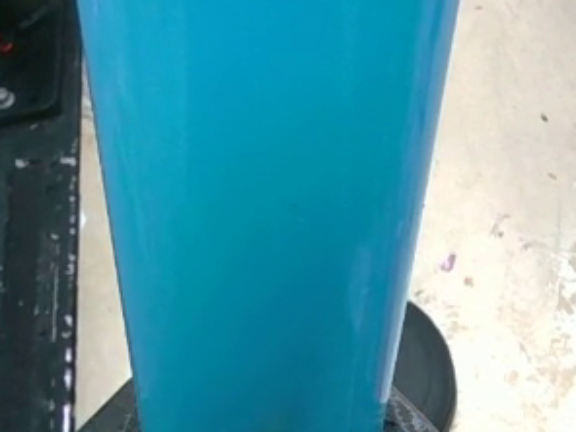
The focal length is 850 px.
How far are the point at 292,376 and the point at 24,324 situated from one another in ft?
1.284

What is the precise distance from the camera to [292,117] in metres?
0.071

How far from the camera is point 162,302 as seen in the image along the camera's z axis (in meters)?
0.085

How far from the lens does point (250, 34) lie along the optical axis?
6.7 centimetres

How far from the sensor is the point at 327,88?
0.070 metres

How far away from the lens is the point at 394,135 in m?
0.076

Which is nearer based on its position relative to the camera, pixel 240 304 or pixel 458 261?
pixel 240 304

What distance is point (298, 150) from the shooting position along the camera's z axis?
7.3 centimetres

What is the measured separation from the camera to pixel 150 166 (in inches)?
3.00

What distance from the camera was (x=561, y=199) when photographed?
1.421ft

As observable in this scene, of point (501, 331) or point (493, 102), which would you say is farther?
point (493, 102)

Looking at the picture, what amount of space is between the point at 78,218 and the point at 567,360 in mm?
276

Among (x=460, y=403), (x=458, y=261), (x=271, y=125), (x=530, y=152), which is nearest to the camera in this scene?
(x=271, y=125)

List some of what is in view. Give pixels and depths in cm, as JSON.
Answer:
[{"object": "light blue microphone", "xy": [269, 203], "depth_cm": 7.6}]

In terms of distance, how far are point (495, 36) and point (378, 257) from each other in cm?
44.6

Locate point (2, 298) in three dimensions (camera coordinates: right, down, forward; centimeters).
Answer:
(-15.8, 4.6, 46.1)

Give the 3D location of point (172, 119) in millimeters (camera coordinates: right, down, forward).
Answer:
(-10, -8, 72)

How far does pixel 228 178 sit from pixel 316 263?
0.041 ft
